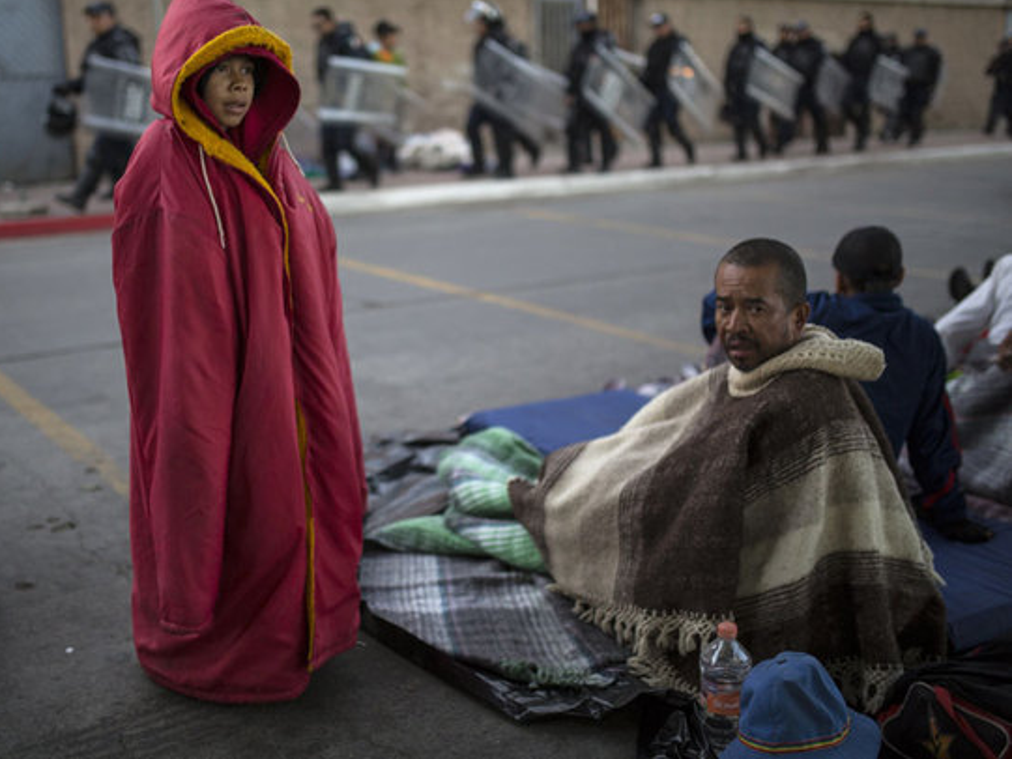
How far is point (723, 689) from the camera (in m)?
2.699
